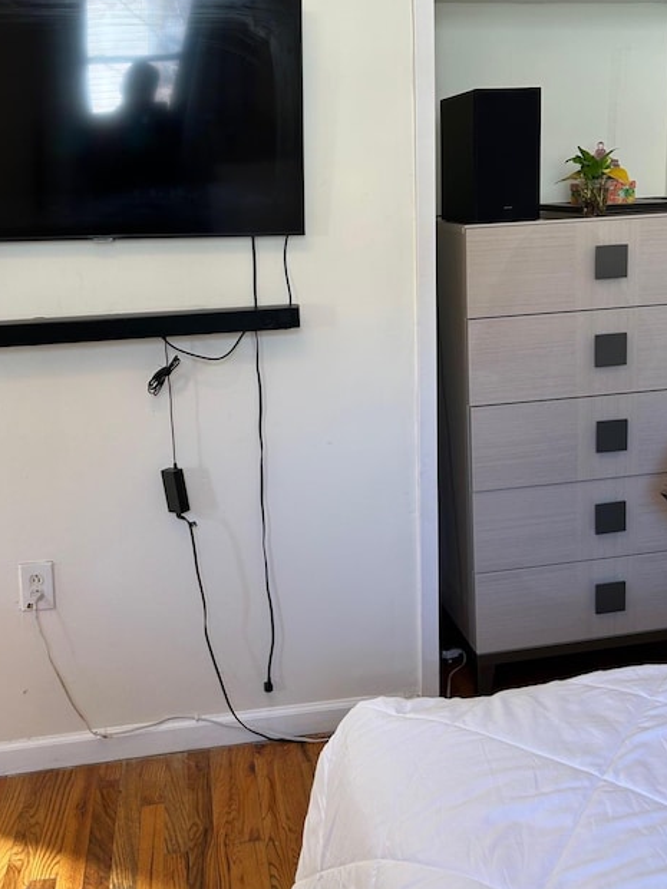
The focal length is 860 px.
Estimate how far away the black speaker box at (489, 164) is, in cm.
211.1
